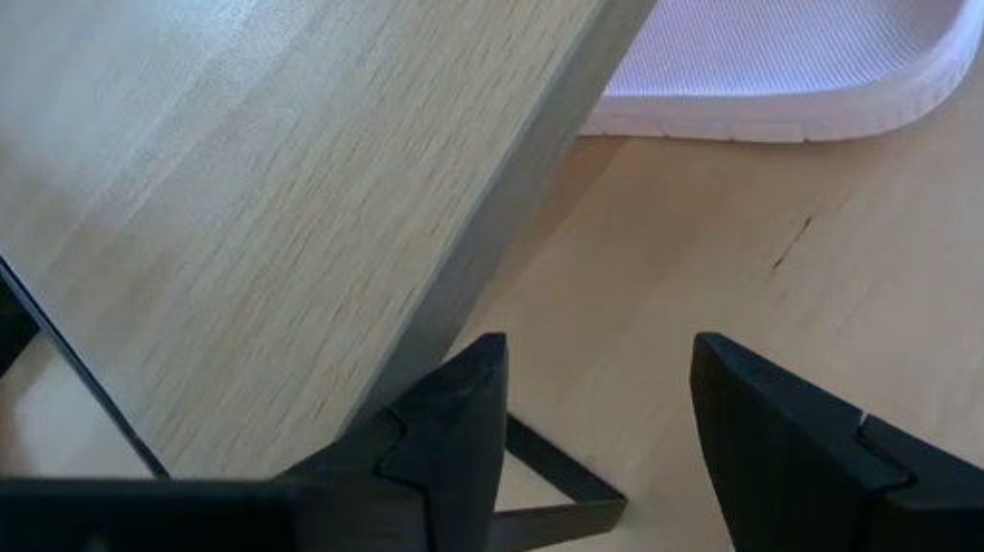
<question>If the end effector travels 30 centimeters straight along where it's pointed, does it stop short of the light pink one-strap slide sandal near [796, 27]? True or false?</question>
<answer>False</answer>
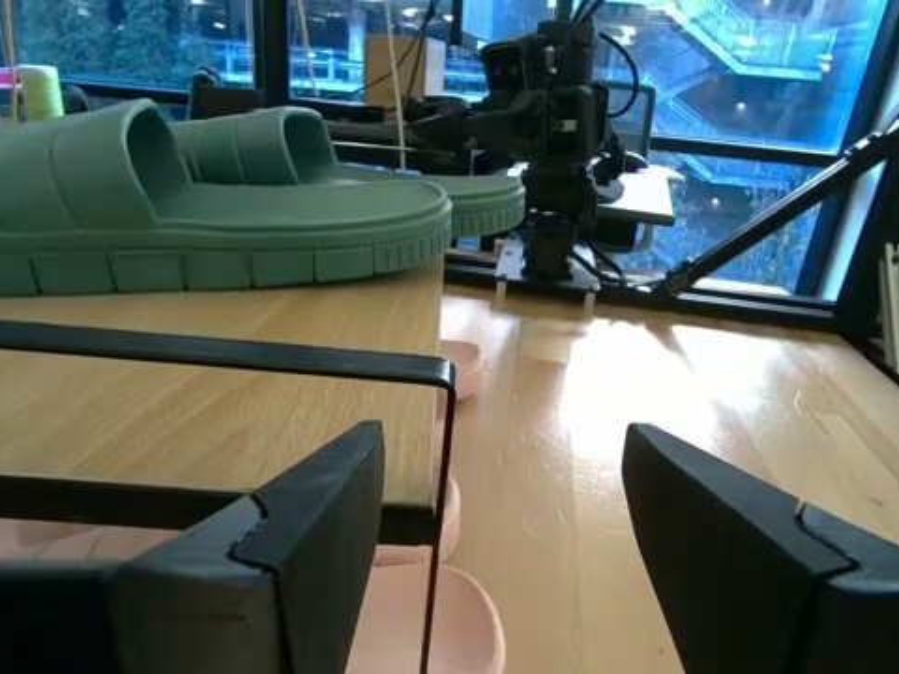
<question>If the end effector travels 30 centimeters straight along where it's pointed, does it stop short of the pink slide near [467, 635]? True or false?</question>
<answer>False</answer>
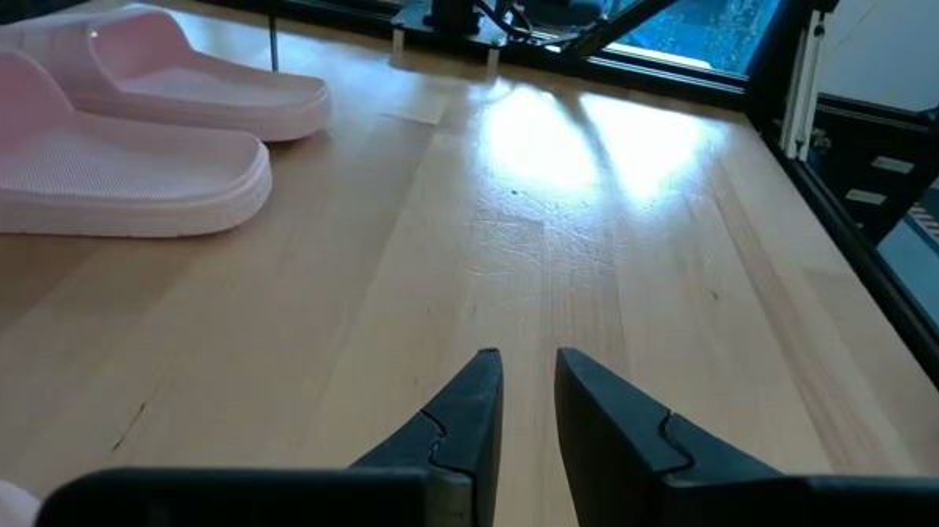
<question>If the end effector travels 10 centimeters straight along where it's pointed, does it stop short of the light pink one-strap slide sandal near [82, 174]? True or false?</question>
<answer>True</answer>
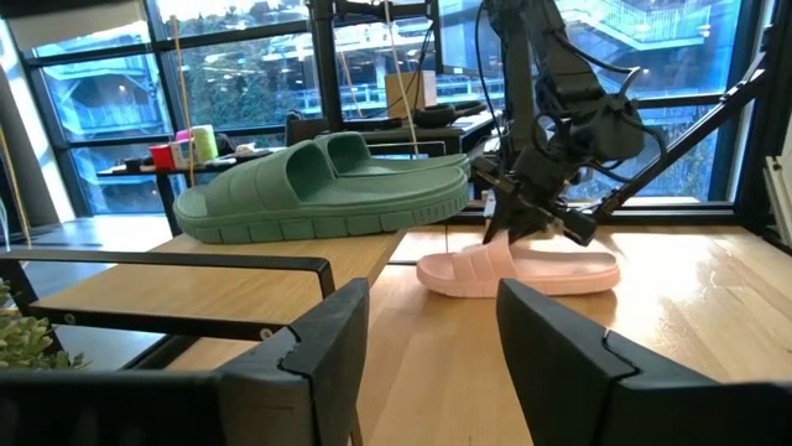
<question>If the end effector travels 20 centimeters straight along where it's pointed, does it stop short of the light pink one-strap slide sandal near [460, 274]? True or false?</question>
<answer>True</answer>
